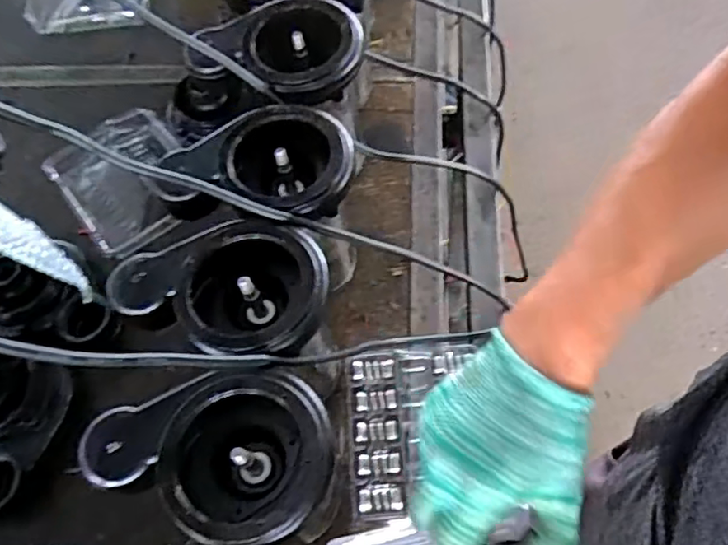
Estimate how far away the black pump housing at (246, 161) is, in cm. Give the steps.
Opposite edges: (177, 150), (336, 208)
Actual size ≈ 14.9 cm
Size in the image = sqrt((336 - 177)^2 + (208 - 150)^2) = 169 px
Focal length ≈ 610 px
Distance = focal length * actual size / size in the image = 610 * 14.9 / 169 = 53.8 cm
